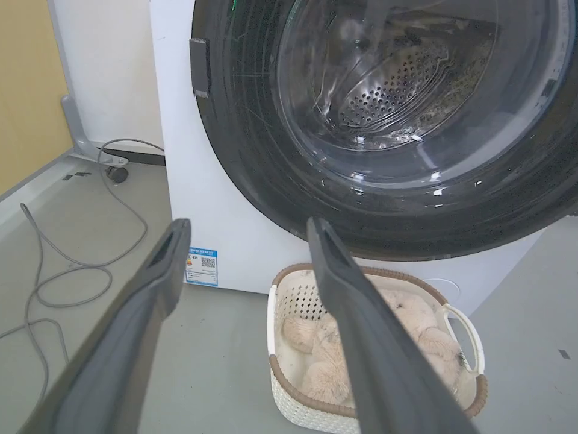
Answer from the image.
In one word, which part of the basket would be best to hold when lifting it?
Handles

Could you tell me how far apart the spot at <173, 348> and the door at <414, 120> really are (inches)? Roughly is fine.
Best guess: 23 inches.

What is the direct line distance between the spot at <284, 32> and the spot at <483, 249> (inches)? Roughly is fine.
I'd say 16 inches.

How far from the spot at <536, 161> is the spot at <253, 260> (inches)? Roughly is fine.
Approximately 18 inches.

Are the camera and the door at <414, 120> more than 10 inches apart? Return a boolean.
True

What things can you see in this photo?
I can see a white washing machine with a round dark-rimmed door, a basket of fluffy pinkish-beige items, a grey cable on the floor, a yellow panel and two gripper fingers.

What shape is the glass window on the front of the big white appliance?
It is round.

